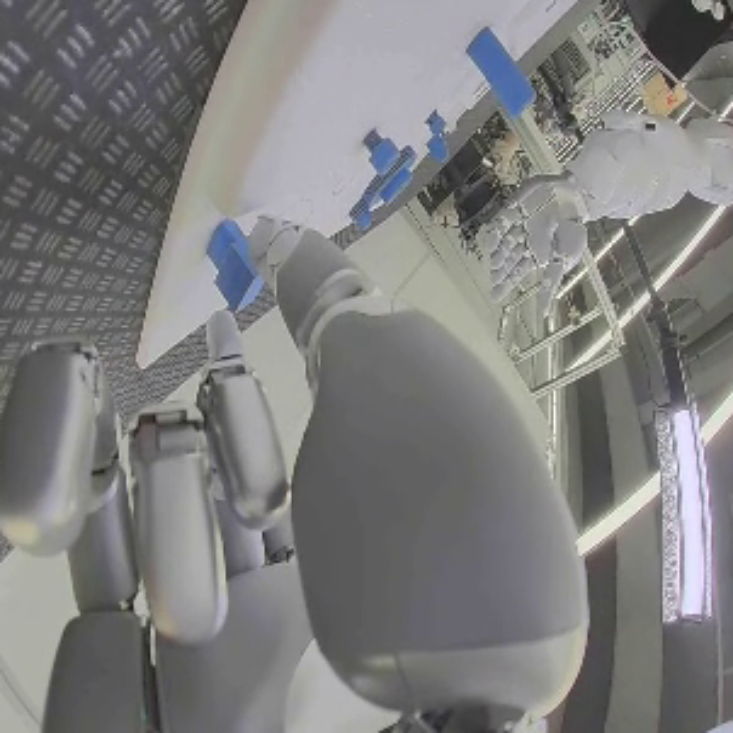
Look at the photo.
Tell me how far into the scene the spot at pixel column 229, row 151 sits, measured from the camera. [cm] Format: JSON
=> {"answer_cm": 7.5}
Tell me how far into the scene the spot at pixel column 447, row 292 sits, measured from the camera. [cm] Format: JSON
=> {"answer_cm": 149.4}
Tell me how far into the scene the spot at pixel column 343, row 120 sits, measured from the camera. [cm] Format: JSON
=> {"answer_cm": 10.1}
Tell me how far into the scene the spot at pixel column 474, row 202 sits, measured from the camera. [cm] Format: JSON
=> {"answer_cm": 203.9}
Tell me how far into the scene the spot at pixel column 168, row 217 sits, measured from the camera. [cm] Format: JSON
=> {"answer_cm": 9.4}
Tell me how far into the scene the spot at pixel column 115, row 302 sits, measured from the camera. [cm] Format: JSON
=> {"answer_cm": 9.9}
